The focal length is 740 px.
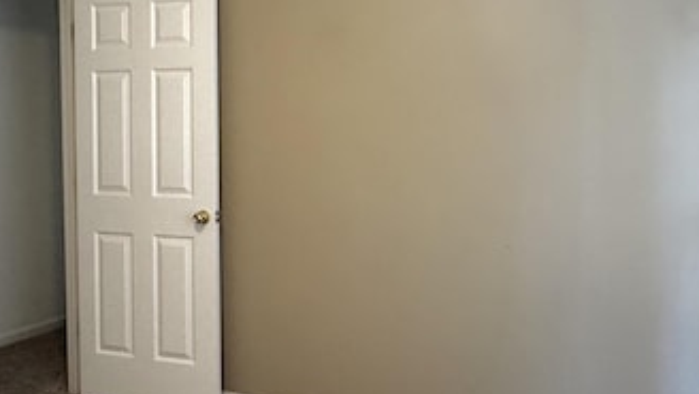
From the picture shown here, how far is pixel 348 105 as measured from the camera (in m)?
3.12

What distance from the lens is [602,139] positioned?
8.92 feet

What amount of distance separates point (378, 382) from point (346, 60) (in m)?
1.37

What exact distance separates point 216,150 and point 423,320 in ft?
3.84

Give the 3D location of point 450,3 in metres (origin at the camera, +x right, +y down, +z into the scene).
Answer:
(0.40, -0.77, 2.89)

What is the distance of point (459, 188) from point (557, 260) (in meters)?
0.46

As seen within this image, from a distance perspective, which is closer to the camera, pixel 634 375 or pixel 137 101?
pixel 634 375

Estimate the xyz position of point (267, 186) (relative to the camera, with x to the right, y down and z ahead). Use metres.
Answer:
(-0.37, -0.05, 3.32)

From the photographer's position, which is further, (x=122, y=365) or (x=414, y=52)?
(x=122, y=365)

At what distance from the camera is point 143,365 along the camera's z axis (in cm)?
350

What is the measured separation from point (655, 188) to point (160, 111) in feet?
6.87

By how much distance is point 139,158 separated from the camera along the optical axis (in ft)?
11.2

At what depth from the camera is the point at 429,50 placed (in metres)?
2.95

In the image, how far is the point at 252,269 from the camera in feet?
11.2

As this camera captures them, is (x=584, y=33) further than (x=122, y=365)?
No

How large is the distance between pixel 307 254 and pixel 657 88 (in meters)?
1.56

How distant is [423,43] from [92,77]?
1.60m

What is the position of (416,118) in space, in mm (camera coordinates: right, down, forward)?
(271, -324, 3001)

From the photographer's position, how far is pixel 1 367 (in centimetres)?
407

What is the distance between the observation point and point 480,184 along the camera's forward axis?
2.92 meters

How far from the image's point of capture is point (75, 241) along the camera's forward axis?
3606 mm
